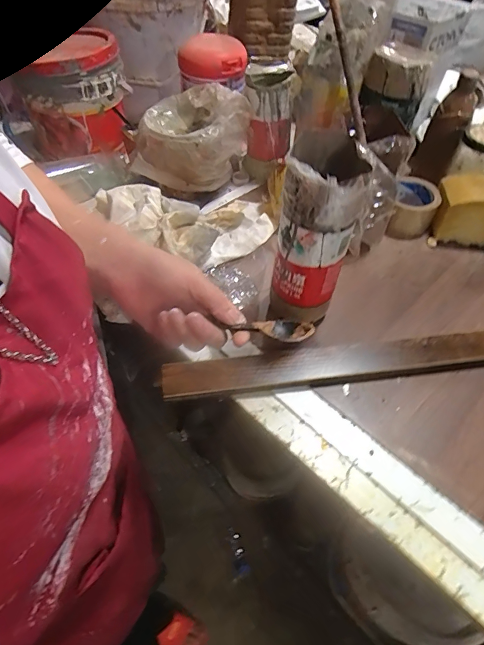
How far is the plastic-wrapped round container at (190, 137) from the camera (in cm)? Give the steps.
Endpoints: (134, 137), (246, 137)
Real size ~ 19.5 cm
Size in pixels = 246 - 134 = 112 px
Focal length ~ 400 px
Depth = focal length * real size / size in pixels = 400 * 19.5 / 112 = 69.6 cm
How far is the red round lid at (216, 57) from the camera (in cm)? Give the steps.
Endpoints: (177, 57), (247, 57)
Real size ~ 12.9 cm
Size in pixels = 247 - 177 = 70 px
Depth = focal length * real size / size in pixels = 400 * 12.9 / 70 = 73.7 cm
